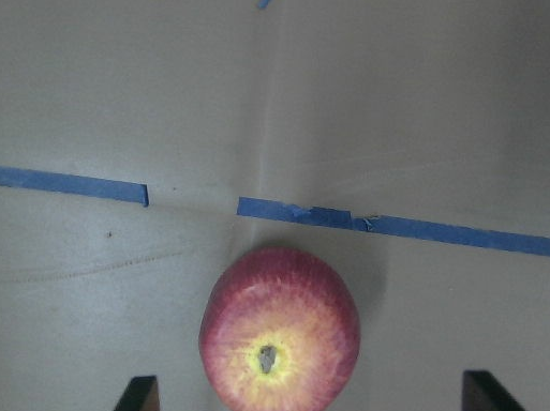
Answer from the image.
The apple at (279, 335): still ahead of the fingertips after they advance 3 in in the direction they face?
no
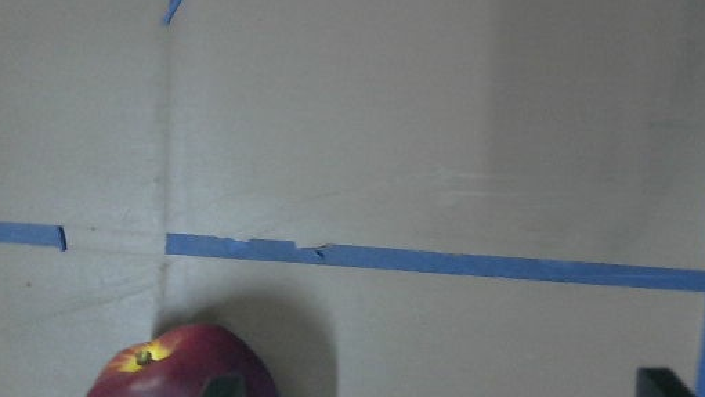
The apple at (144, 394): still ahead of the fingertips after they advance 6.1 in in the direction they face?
no
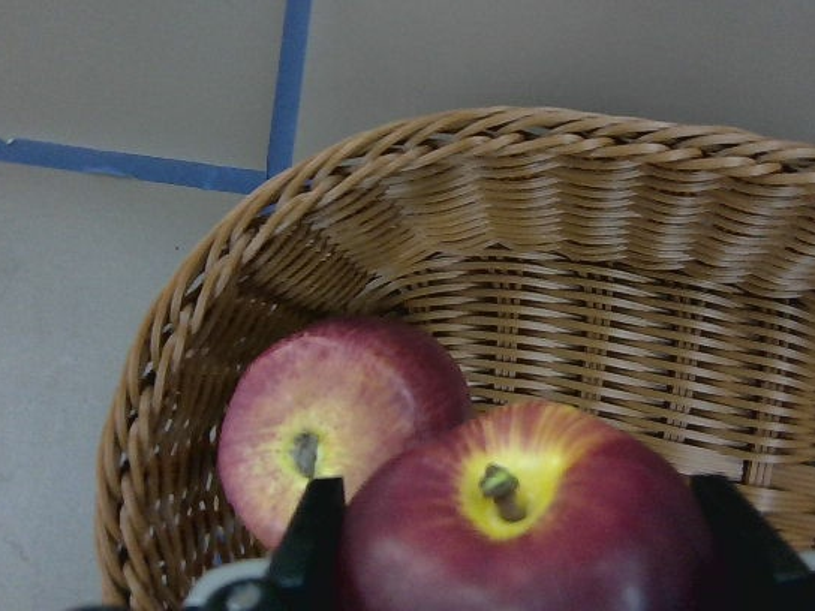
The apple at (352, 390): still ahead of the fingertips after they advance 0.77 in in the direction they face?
yes
